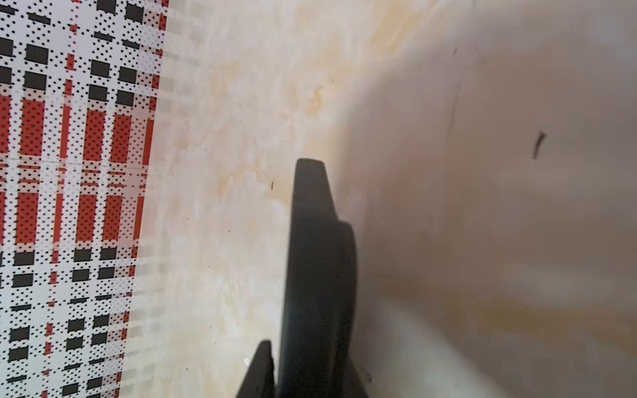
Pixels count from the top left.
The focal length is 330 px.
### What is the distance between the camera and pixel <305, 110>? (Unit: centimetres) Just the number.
16.5

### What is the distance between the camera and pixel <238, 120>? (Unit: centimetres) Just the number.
22.3

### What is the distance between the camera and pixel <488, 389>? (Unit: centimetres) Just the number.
9.8

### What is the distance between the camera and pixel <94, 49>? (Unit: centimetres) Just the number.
40.3

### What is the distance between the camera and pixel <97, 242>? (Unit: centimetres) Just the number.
47.8

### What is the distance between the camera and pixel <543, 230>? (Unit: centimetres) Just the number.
8.8

